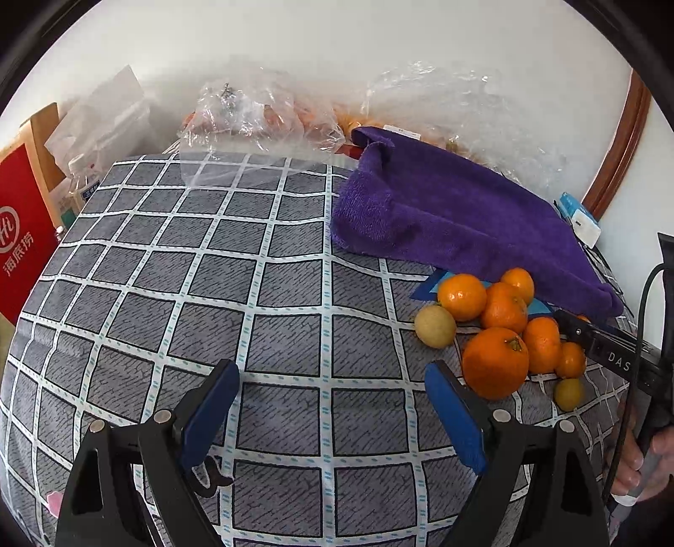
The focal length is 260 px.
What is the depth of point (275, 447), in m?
0.10
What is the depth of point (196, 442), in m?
0.06
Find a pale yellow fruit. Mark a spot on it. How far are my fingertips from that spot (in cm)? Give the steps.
Where the fingertips would meet: at (332, 359), depth ≈ 13.1 cm
Pale yellow fruit: at (435, 326), depth ≈ 13.4 cm
Ahead = object depth − fingertip depth = 13.4 − 13.1 = 0.3 cm
Right of the fingertips ≈ 5.7 cm
Down from the fingertips ≈ -1.6 cm
Distance = √(ahead² + right² + down²) = √(0.3² + 5.7² + (-1.6)²) = 5.9 cm
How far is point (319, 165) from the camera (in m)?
0.24
